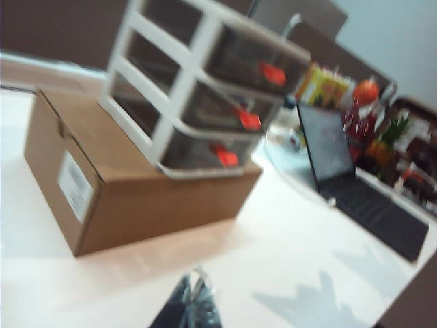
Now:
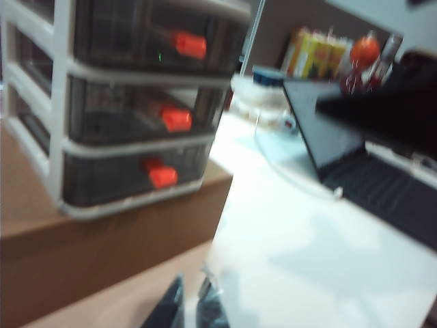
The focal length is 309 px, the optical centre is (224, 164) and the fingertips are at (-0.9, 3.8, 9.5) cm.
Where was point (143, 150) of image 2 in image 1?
[221, 137]
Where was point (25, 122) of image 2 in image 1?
[120, 103]
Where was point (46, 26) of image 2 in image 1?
[178, 44]
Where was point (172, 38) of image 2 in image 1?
[261, 67]
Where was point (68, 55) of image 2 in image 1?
[199, 68]
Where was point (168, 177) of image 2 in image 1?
[232, 159]
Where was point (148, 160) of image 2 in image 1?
[216, 145]
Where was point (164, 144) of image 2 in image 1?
[233, 136]
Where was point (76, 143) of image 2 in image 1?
[184, 124]
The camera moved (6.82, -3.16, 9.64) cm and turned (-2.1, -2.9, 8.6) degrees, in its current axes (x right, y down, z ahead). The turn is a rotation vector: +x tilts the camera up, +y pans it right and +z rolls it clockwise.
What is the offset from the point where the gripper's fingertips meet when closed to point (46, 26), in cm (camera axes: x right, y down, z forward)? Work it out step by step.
In image 1: (178, 44)
Lens distortion: small
Corrected for the turn = (178, 44) rotated by (2.1, 2.9, -8.6) degrees = (175, 39)
Shift in x = 175 - 46 = 129 px
Pixels from centre = 175 - 224 = -49 px
Depth = (focal length × move right - pixels from centre × move ahead) / shift = (309 × 6.82 - (-49) × 9.64) / 129 = (2107.38 - (-472.36)) / 129 = 2579.74 / 129 = 20.0 cm
Right of the camera = (x - centre x) × depth / focal length = (46 - 224) × 20.0 / 309 = -11.5 cm
Down from the camera = (y - centre y) × depth / focal length = (26 - 164) × 20.0 / 309 = -8.9 cm
Offset = (right, down, depth) - fingertips = (-11.5, -8.9, 20.0) - (-0.9, 3.8, 9.5) = (-10.6, -12.7, 10.5) cm
Between the fingers? no
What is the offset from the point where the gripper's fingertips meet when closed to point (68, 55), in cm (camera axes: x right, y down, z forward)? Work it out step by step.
In image 1: (199, 68)
Lens distortion: small
Corrected for the turn = (199, 68) rotated by (2.1, 2.9, -8.6) degrees = (199, 60)
Shift in x = 199 - 68 = 131 px
Pixels from centre = 199 - 224 = -25 px
Depth = (focal length × move right - pixels from centre × move ahead) / shift = (309 × 6.82 - (-25) × 9.64) / 131 = (2107.38 - (-241)) / 131 = 2348.38 / 131 = 17.9 cm
Right of the camera = (x - centre x) × depth / focal length = (68 - 224) × 17.9 / 309 = -9.0 cm
Down from the camera = (y - centre y) × depth / focal length = (55 - 164) × 17.9 / 309 = -6.3 cm
Offset = (right, down, depth) - fingertips = (-9.0, -6.3, 17.9) - (-0.9, 3.8, 9.5) = (-8.1, -10.1, 8.4) cm
Between the fingers? no
